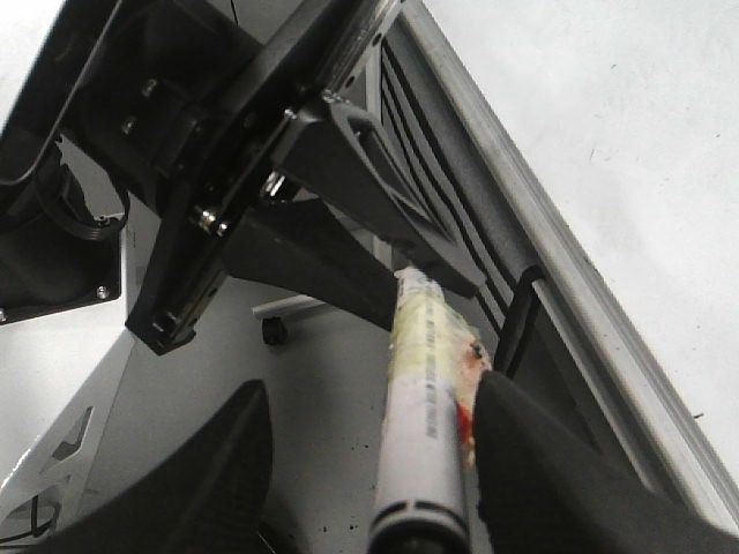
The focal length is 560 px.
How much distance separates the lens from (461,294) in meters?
0.163

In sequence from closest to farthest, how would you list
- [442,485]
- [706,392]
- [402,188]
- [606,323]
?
1. [442,485]
2. [402,188]
3. [706,392]
4. [606,323]

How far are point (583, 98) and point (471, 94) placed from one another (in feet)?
0.315

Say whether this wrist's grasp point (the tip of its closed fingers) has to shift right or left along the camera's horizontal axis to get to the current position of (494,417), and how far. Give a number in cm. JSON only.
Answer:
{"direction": "right", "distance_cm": 2.0}

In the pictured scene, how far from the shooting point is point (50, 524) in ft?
1.487

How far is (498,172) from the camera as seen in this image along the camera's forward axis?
35.6cm

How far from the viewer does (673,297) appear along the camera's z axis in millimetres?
257

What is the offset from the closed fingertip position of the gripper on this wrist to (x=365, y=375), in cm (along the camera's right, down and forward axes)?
(-1.9, 21.1, 112.2)

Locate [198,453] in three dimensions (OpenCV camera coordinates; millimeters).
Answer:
(-26, 28, 83)

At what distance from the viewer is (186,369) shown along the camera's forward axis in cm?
126.4

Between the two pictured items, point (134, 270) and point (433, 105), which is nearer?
point (134, 270)

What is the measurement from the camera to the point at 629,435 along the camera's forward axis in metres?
0.282

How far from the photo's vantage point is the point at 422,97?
1.940 ft

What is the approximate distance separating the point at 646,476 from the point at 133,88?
275 mm

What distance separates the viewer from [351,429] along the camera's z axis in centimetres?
116.9

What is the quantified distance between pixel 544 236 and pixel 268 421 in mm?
245

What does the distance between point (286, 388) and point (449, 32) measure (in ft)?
3.116

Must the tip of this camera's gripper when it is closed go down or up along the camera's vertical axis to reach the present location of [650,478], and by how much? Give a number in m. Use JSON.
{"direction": "down", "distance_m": 0.070}

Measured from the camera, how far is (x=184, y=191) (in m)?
0.164

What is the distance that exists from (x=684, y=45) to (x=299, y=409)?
1.064m

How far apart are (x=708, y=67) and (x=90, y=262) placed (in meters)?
0.393

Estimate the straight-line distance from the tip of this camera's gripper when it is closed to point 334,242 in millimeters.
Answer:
77

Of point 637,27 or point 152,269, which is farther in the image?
point 637,27

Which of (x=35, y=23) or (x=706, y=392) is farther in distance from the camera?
(x=706, y=392)

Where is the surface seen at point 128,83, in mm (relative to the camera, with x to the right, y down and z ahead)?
(-70, -52, 162)

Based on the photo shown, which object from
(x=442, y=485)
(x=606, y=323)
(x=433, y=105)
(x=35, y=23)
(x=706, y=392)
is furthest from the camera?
(x=433, y=105)

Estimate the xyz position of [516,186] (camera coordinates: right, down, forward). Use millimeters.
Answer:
(86, -47, 341)
